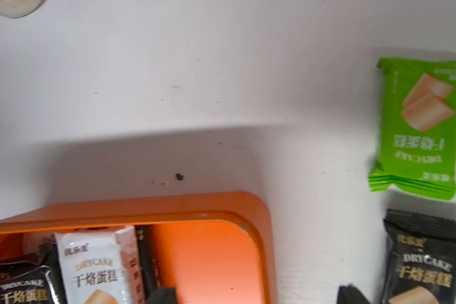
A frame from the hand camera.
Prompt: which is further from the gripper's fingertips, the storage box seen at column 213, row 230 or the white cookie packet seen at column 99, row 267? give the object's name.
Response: the white cookie packet

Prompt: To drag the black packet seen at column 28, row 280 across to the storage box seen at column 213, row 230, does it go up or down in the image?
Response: up

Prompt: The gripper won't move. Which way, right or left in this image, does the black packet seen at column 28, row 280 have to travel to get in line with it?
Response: right

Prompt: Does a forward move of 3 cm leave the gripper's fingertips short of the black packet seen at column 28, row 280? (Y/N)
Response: Y

